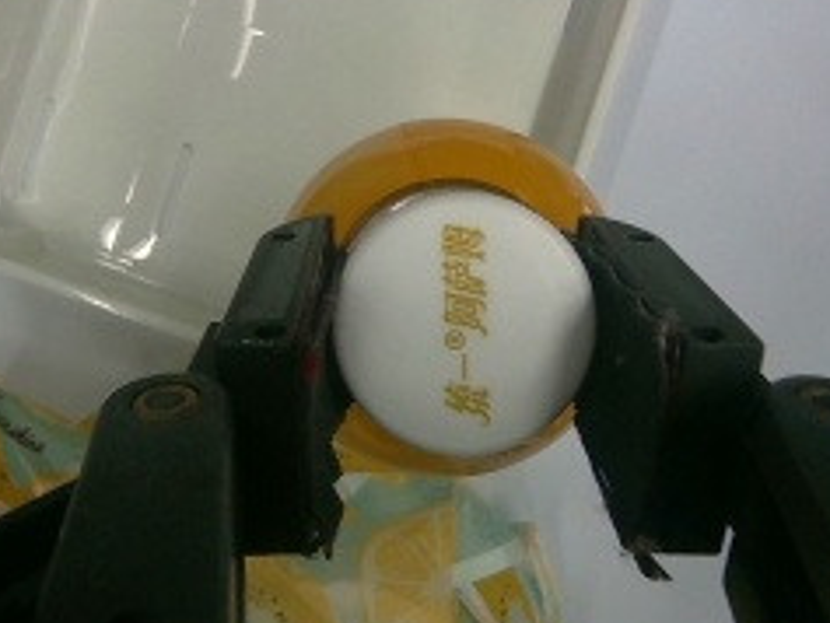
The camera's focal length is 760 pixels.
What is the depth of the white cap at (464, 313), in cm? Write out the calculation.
True span ~ 3.3 cm
Opposite edges: (464, 190), (464, 456)
Apparent span = 456 - 190 = 266 px
Distance = focal length * true span / apparent span = 760 * 3.3 / 266 = 9.4 cm
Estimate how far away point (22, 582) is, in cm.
6.6
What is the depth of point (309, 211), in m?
0.119
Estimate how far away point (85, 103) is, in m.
0.282
